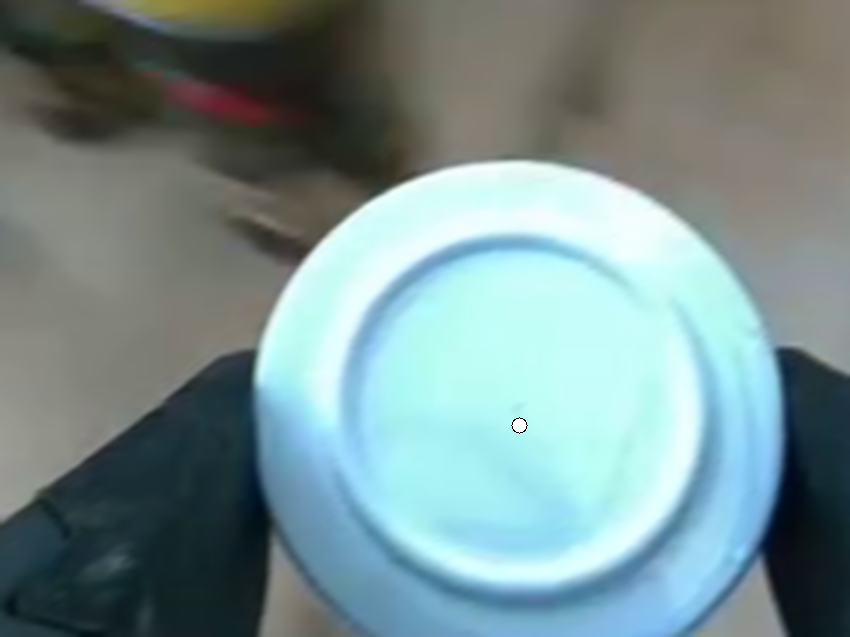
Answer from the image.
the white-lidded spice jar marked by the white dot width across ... 0.046 m
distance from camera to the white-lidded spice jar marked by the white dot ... 0.096 m
